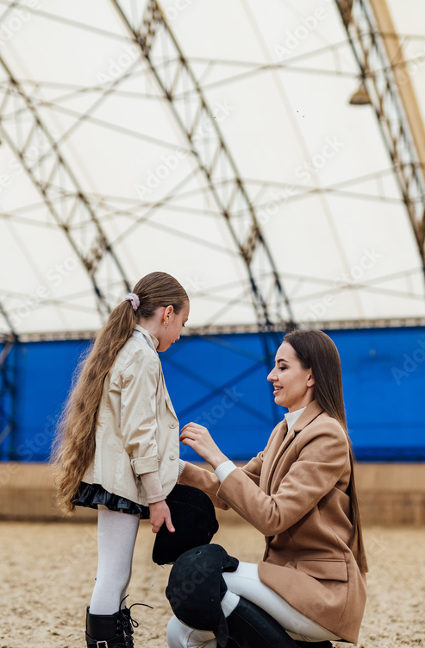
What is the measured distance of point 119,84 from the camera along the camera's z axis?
11.0 meters

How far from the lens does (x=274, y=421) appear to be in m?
11.6

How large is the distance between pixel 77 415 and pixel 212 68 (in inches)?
342

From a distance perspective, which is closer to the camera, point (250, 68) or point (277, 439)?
point (277, 439)

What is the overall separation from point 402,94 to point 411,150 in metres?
0.72

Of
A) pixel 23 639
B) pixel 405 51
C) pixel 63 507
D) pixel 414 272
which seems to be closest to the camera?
pixel 63 507

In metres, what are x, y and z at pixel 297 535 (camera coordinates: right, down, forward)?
(0.29, 0.72, 2.62)

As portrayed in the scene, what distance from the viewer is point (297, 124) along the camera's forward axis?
10.5 m

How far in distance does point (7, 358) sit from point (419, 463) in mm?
7187

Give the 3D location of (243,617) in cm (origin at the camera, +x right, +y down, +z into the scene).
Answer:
(10, 96, 252)

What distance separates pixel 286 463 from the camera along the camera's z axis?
2.72m

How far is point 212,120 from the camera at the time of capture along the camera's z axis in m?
10.8

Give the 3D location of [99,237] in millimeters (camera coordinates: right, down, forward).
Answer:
(-1854, -1416, 12695)

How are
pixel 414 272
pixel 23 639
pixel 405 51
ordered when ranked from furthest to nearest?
pixel 414 272, pixel 405 51, pixel 23 639

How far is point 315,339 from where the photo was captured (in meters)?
2.77

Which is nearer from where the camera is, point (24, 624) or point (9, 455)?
point (24, 624)

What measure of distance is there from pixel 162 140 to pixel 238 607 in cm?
973

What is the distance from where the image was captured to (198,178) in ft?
38.2

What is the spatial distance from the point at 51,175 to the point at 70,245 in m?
1.42

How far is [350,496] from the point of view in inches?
108

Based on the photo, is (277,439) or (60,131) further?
(60,131)

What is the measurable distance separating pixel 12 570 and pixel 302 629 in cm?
425

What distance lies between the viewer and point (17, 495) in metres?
10.9
